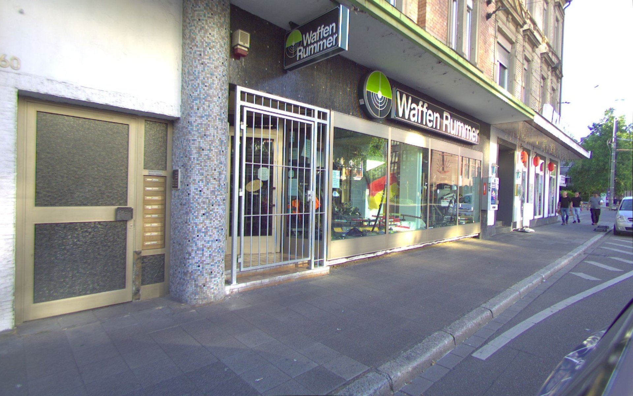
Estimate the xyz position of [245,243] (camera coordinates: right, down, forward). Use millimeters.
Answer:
(-1193, 854, 5866)

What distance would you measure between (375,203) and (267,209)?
12.3ft

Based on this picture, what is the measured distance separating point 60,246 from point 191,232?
4.29ft

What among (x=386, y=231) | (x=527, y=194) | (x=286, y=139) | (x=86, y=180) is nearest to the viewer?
(x=86, y=180)

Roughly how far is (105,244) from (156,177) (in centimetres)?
94

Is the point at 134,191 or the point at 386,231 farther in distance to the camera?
the point at 386,231

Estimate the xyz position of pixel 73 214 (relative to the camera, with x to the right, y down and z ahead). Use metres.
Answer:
(-2.61, 0.21, 3.58)

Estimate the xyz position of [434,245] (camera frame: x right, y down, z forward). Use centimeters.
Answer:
(314, 127, 844)

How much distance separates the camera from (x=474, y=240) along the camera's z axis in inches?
385

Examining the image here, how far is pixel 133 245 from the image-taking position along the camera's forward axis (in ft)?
13.0

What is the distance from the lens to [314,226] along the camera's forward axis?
530 cm

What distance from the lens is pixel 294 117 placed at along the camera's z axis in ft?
16.3

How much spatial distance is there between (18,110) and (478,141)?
10029 mm

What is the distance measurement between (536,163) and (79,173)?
56.9 ft

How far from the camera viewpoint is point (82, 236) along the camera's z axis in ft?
11.9

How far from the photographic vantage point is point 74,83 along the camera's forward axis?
336cm

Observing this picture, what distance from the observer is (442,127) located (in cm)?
807

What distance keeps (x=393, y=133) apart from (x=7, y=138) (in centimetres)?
596

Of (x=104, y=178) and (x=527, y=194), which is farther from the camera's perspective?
(x=527, y=194)

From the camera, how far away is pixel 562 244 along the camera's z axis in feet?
31.7

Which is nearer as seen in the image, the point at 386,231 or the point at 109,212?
the point at 109,212

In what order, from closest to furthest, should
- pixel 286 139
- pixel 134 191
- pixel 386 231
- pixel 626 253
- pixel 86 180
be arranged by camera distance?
pixel 86 180
pixel 134 191
pixel 286 139
pixel 386 231
pixel 626 253

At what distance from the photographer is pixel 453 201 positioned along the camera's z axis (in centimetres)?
1033
